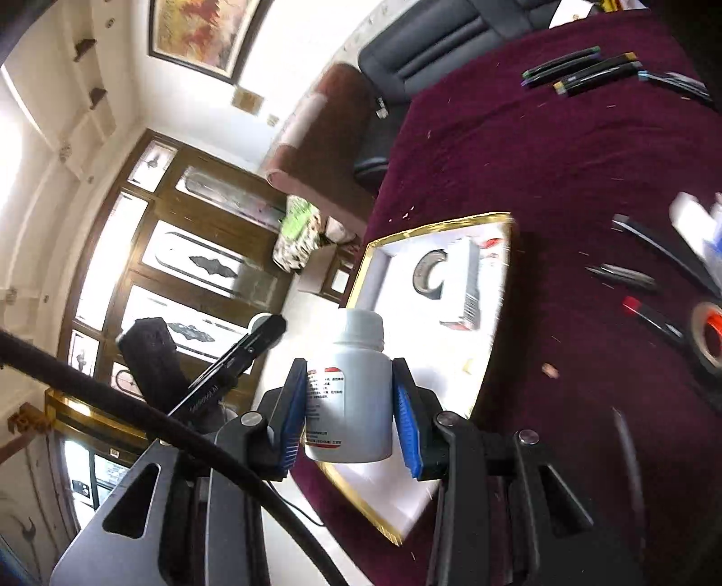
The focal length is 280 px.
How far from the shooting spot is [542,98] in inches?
8.52

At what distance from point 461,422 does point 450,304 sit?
0.576 feet

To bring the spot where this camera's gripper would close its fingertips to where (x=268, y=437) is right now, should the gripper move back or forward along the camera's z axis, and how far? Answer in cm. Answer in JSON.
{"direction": "back", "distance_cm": 5.6}

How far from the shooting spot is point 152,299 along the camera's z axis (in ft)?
8.046

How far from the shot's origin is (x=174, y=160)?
2.459m

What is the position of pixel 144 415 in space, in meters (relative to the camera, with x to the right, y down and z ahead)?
(-0.040, 0.023, 0.040)

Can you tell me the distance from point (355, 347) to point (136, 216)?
330.9cm

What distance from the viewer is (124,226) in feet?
7.340

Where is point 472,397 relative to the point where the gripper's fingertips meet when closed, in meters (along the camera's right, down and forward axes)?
(0.096, 0.042, 0.062)

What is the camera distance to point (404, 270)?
13.78 inches

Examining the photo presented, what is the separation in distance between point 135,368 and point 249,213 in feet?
10.266

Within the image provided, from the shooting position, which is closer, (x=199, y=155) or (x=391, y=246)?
(x=391, y=246)

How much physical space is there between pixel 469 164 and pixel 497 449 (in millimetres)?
346

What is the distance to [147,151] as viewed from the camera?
2.282 m

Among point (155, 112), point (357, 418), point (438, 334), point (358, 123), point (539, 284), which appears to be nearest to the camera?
point (357, 418)

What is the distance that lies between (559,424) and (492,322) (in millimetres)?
98

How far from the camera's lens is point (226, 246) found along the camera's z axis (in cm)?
286.3

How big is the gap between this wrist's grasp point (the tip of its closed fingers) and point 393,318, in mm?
213

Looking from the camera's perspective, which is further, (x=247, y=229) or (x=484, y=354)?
(x=247, y=229)

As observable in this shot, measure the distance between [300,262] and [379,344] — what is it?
7.447 feet

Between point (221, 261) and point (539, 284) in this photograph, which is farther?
point (221, 261)

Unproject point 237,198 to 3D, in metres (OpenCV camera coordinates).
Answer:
(-1.264, -1.141, 2.895)

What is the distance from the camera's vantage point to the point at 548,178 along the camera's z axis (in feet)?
0.666

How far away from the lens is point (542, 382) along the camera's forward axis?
16.3 centimetres

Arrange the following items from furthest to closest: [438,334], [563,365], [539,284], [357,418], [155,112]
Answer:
[155,112]
[438,334]
[539,284]
[563,365]
[357,418]

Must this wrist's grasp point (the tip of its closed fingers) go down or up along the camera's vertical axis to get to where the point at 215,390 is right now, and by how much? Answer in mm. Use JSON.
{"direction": "down", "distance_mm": 27}

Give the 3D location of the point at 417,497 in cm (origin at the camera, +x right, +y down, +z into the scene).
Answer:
(6.4, 18.5, 20.4)
